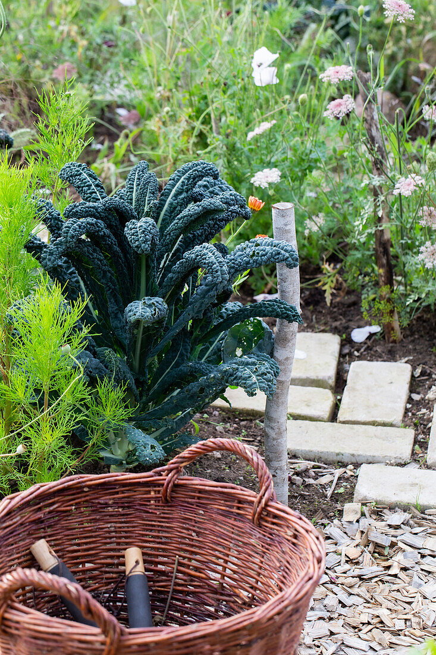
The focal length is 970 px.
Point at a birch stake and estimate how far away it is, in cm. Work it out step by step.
Pixel: (282, 357)
Endpoints: (279, 501), (287, 202)
Size in pixels = sqrt((287 - 279)^2 + (501 - 202)^2) = 299 px
Actual size: about 56.5 cm
Distance = focal length * actual size / size in pixels = 970 * 56.5 / 299 = 183.3 cm
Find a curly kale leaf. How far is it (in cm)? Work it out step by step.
Pixel: (218, 382)
Endpoints: (137, 418), (277, 364)
Size in pixels = sqrt((277 - 137)^2 + (418 - 364)^2) = 150 px
Actual size: about 26.9 cm
Distance = focal length * actual size / size in pixels = 970 * 26.9 / 150 = 174.0 cm
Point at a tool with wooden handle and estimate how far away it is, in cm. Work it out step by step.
Pixel: (59, 571)
Endpoints: (38, 541), (87, 624)
Size in pixels = sqrt((87 - 38)^2 + (624 - 541)^2) = 96 px
Actual size: about 15.1 cm
Distance = focal length * actual size / size in pixels = 970 * 15.1 / 96 = 152.6 cm
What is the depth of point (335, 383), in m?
2.495
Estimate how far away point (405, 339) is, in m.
2.583
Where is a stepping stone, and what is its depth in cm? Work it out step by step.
Pixel: (349, 443)
Endpoints: (287, 437), (411, 446)
Size in pixels = sqrt((411 - 287)^2 + (446 - 437)^2) = 124 px
Actual size: about 28.1 cm
Distance = focal length * actual size / size in pixels = 970 * 28.1 / 124 = 219.8 cm
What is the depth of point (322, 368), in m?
2.485
